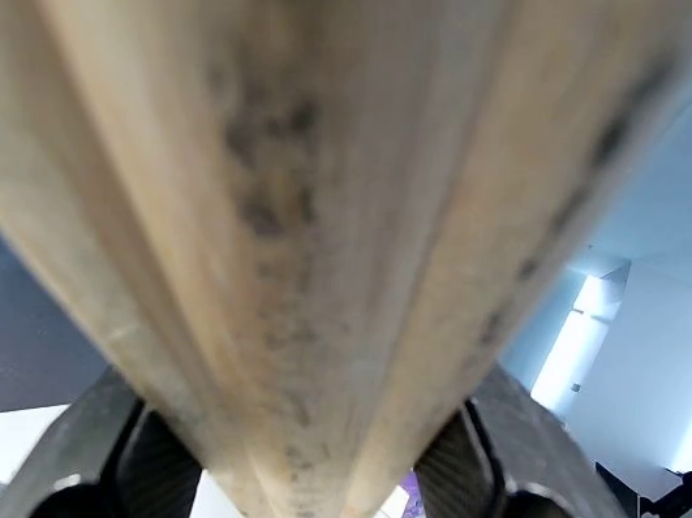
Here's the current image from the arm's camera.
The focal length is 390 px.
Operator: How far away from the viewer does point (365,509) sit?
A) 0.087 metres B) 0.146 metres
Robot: A) 0.087 metres
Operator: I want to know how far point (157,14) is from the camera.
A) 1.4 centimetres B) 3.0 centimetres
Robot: B) 3.0 centimetres
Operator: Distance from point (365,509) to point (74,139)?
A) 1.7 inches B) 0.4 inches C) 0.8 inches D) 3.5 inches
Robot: D) 3.5 inches
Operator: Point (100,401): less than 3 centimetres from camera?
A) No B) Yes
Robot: A) No
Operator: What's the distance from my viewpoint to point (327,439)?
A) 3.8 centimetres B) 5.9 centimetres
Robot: B) 5.9 centimetres
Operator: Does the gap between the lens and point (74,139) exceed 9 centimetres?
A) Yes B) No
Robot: B) No
